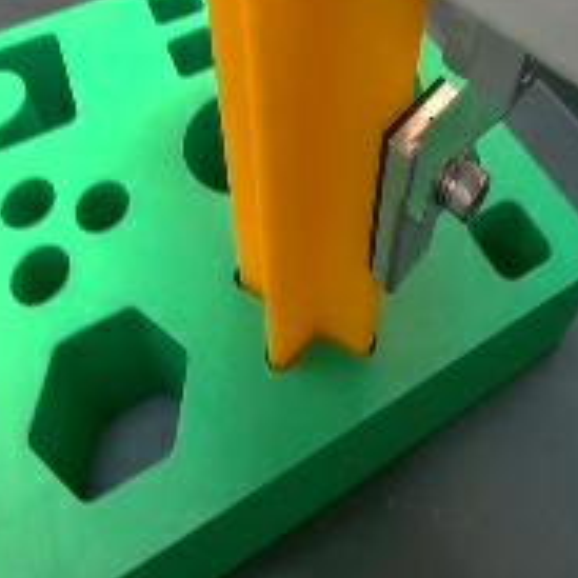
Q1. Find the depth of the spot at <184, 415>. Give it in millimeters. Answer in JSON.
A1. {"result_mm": 163}

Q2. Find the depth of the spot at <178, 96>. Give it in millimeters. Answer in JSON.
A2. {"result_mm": 235}

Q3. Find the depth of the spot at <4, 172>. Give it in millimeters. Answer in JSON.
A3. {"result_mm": 214}

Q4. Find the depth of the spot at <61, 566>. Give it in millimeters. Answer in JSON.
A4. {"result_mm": 143}

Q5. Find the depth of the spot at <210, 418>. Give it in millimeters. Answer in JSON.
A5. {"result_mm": 162}

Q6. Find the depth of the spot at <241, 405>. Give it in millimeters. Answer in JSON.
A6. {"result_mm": 164}

